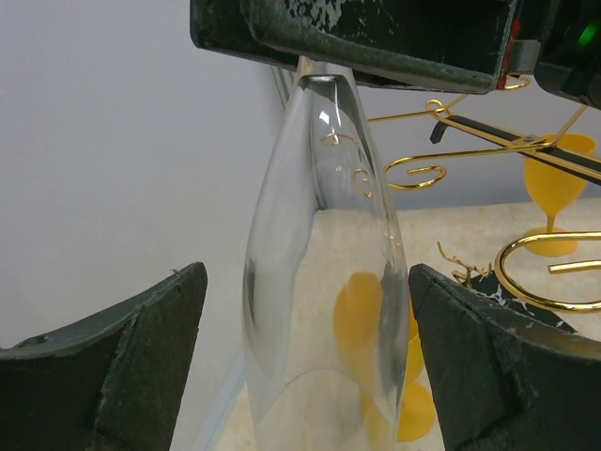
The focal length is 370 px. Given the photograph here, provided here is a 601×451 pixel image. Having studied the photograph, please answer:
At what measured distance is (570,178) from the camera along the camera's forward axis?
479mm

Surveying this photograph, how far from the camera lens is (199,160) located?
508mm

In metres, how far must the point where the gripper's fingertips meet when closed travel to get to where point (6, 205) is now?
0.28

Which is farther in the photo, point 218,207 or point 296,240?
point 218,207

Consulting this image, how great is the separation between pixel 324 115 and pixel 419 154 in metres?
0.70

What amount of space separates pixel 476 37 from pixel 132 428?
13.6cm

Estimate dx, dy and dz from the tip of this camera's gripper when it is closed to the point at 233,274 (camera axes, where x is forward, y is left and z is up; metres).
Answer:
(0.416, 0.112, -0.056)

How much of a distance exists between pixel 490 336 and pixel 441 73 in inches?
2.73

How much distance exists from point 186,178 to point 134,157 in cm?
8.3

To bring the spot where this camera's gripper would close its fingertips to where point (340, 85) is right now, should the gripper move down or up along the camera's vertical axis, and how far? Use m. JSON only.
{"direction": "up", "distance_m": 0.053}

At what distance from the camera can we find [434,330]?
11.6 cm

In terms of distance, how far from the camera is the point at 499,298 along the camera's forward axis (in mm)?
495

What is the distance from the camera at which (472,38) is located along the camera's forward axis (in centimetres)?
10.2

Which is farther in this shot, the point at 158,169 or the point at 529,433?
the point at 158,169

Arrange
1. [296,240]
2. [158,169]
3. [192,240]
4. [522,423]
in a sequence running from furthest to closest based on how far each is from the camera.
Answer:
[192,240] → [158,169] → [296,240] → [522,423]

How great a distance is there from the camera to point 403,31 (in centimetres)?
8.9

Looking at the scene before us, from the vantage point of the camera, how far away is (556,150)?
0.27m

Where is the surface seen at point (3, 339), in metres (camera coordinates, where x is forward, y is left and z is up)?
(0.283, 0.236, -0.089)

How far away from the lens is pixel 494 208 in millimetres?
684

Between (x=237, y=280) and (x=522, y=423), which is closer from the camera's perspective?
(x=522, y=423)

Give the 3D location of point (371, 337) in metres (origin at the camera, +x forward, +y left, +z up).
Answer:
(0.110, -0.020, -0.034)

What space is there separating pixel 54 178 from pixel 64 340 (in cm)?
31.3

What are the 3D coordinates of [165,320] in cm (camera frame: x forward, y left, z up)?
(10.6, 4.0, -2.7)

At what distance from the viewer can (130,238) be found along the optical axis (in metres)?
0.40

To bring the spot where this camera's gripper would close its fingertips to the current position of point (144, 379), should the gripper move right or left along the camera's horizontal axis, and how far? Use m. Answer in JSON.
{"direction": "left", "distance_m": 0.042}

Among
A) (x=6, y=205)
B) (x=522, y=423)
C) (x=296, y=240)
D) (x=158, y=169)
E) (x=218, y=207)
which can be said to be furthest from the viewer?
(x=218, y=207)

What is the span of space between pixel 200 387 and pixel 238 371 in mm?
69
